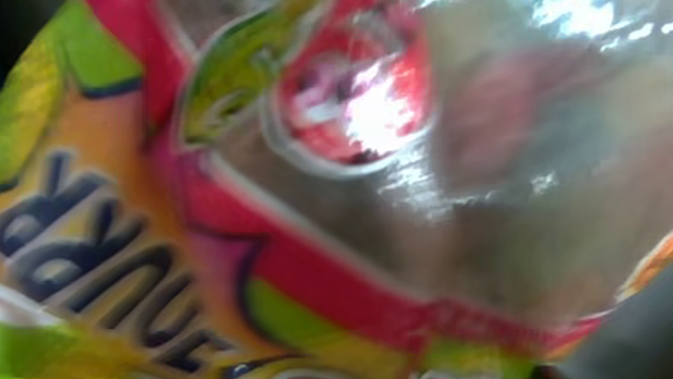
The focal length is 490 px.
Range to the spot at pixel (524, 174)? Tell me briefly.
Seen from the camera, the spot at pixel (524, 174) lies at a depth of 4.0 in.
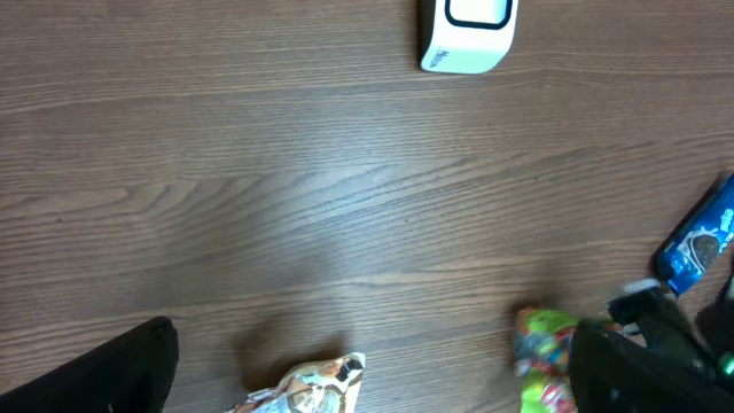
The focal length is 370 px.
Range to the spot at pixel (574, 297)? Tell me briefly.
Seen from the camera, the spot at pixel (574, 297) lies at a depth of 18.2 in.
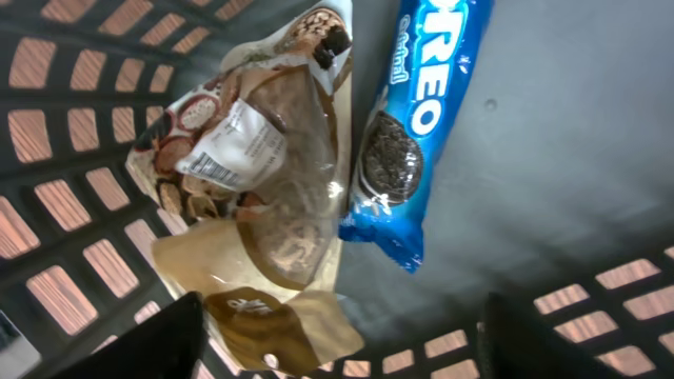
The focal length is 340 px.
Range to the spot at pixel (462, 299)? Tell me briefly.
Seen from the camera, the spot at pixel (462, 299) lies at a depth of 9.1 in.
